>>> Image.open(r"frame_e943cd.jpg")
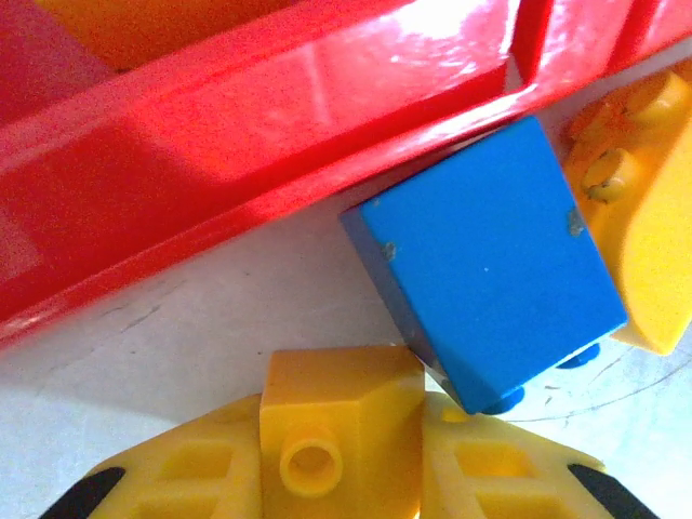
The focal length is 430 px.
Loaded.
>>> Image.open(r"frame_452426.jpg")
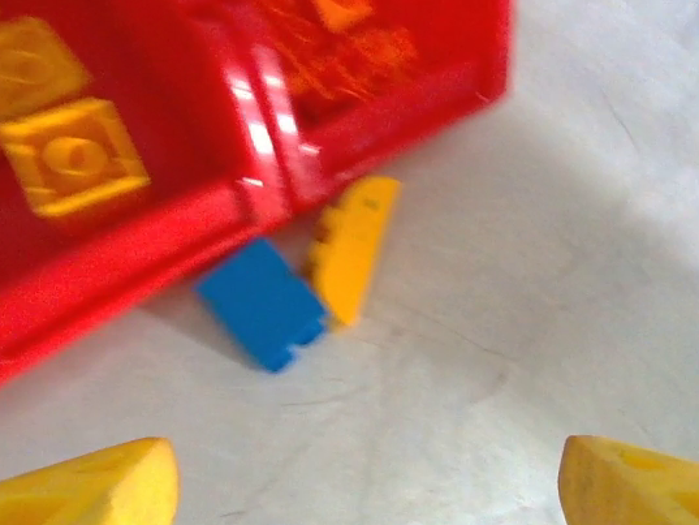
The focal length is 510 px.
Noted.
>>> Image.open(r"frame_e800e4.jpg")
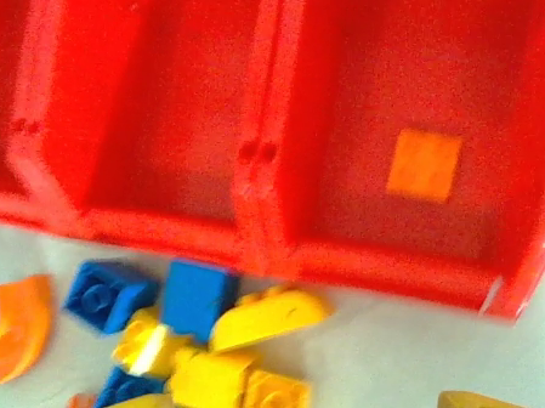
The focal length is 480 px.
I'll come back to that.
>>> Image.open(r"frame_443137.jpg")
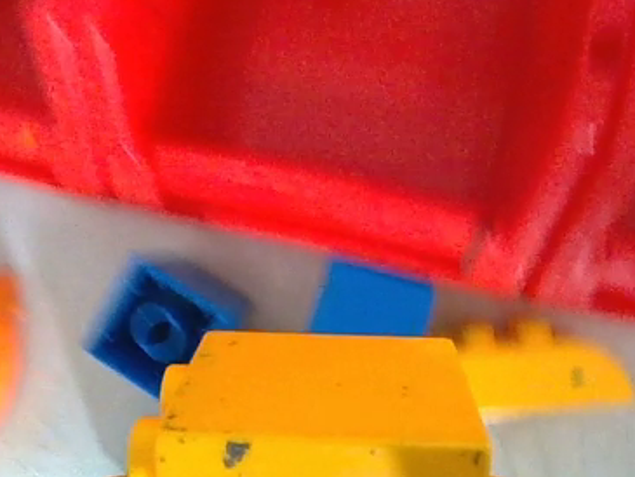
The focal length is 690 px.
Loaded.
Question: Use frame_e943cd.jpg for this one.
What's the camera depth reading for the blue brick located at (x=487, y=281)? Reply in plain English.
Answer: The camera is 7 cm from the blue brick located at (x=487, y=281).

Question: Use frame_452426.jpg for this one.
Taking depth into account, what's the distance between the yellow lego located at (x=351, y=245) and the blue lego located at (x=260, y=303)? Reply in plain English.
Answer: approx 4 cm

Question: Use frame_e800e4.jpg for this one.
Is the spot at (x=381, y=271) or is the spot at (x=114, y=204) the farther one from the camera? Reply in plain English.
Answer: I think the spot at (x=114, y=204).

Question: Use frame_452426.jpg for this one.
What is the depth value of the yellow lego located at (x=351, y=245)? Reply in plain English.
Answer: The camera is 20 cm from the yellow lego located at (x=351, y=245).

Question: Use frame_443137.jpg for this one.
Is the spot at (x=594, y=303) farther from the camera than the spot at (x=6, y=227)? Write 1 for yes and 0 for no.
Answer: 0

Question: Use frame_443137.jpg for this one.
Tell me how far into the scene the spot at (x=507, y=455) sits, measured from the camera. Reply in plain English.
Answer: The camera is 22 cm from the spot at (x=507, y=455).

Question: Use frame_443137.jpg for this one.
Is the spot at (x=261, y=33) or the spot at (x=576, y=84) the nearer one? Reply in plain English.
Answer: The spot at (x=576, y=84) is the nearer one.

